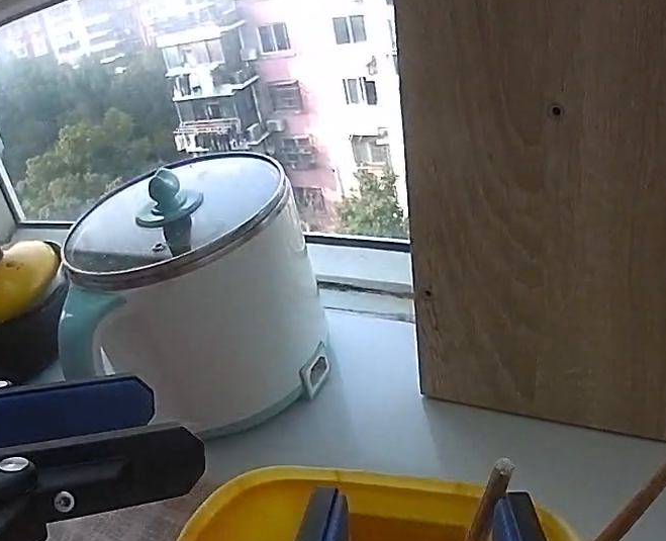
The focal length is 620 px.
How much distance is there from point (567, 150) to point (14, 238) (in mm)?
760

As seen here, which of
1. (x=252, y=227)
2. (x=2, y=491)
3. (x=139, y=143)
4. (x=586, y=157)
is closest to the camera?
(x=2, y=491)

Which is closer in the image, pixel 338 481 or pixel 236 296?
pixel 338 481

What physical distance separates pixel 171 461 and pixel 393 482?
0.095 meters

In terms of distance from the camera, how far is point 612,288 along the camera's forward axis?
12.94 inches

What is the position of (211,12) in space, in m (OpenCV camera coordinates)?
(-0.111, -0.228, 0.510)

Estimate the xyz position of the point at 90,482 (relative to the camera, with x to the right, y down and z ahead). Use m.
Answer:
(-0.055, 0.045, 0.125)

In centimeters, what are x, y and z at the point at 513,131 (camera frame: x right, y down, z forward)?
(9.5, -7.6, 32.0)

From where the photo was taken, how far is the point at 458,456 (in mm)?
383

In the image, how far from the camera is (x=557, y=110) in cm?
30.5

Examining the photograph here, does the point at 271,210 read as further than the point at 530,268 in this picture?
Yes

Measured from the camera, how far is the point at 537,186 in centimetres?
32.7

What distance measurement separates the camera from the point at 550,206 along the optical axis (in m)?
0.328

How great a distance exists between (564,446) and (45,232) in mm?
699

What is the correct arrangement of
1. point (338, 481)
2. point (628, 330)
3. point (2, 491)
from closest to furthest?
point (2, 491) → point (338, 481) → point (628, 330)

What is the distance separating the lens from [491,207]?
347mm

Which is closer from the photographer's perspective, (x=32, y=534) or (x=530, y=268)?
(x=32, y=534)

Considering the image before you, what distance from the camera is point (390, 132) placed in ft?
1.650

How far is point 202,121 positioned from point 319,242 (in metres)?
0.165

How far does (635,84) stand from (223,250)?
247 mm

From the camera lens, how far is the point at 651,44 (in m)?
0.263

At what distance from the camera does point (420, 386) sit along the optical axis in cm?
43.1

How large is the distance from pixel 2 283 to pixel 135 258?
24.3 centimetres
